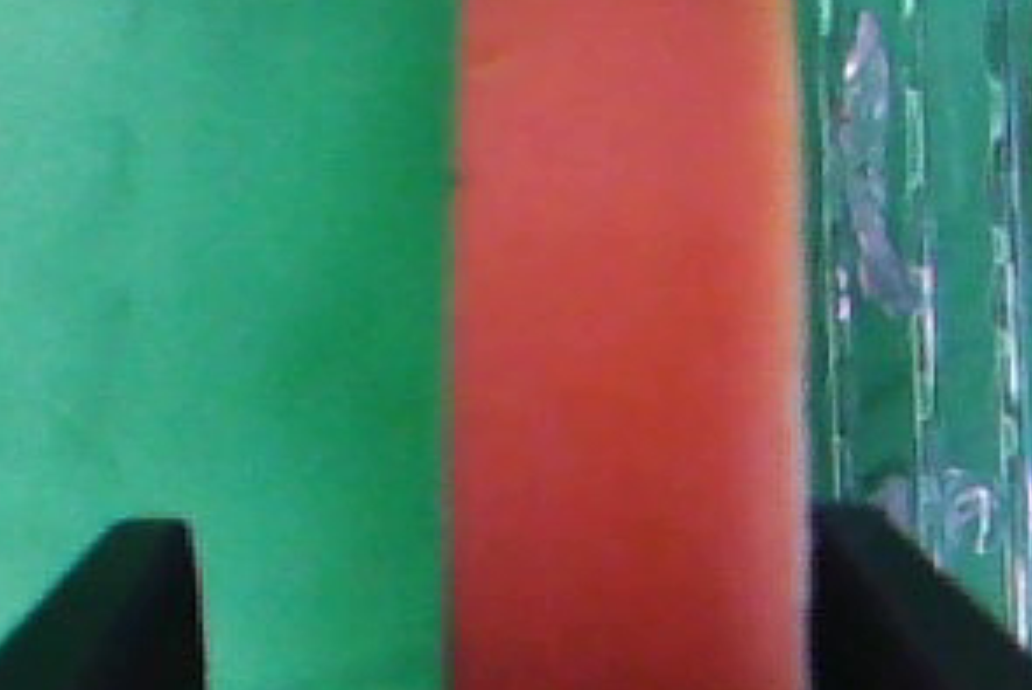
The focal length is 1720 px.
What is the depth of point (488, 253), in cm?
9.5
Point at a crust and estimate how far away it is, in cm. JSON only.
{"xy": [627, 295], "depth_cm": 9.4}
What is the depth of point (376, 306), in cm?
22.1
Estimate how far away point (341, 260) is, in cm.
22.1
